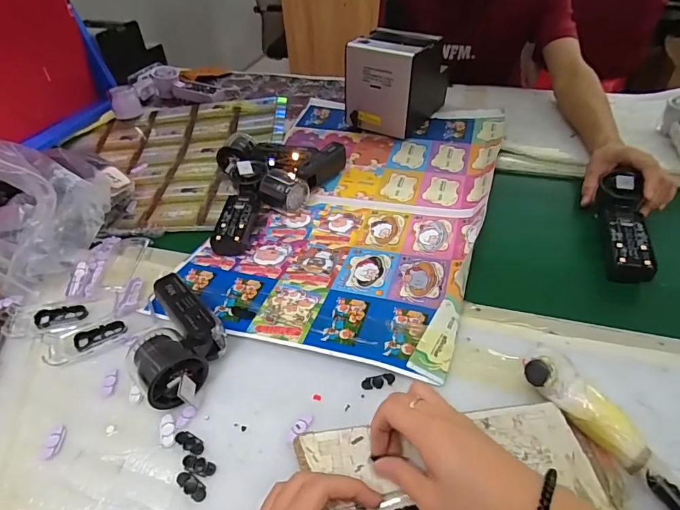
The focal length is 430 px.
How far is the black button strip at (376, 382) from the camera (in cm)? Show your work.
Opposite edges: (361, 386), (395, 378)
True span: about 3.3 cm
Apparent span = sqrt((395 - 361)^2 + (386 - 378)^2) = 35 px
Depth = focal length * true span / apparent span = 430 * 3.3 / 35 = 40.5 cm
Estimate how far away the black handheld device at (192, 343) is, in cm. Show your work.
Opposite edges: (188, 286), (154, 408)
True span: about 12.6 cm
Apparent span = sqrt((188 - 154)^2 + (408 - 286)^2) = 127 px
Depth = focal length * true span / apparent span = 430 * 12.6 / 127 = 42.7 cm
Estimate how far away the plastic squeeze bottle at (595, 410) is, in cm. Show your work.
Opposite edges: (532, 355), (647, 463)
True span: about 12.8 cm
Apparent span = sqrt((647 - 532)^2 + (463 - 355)^2) = 158 px
Depth = focal length * true span / apparent span = 430 * 12.8 / 158 = 34.8 cm
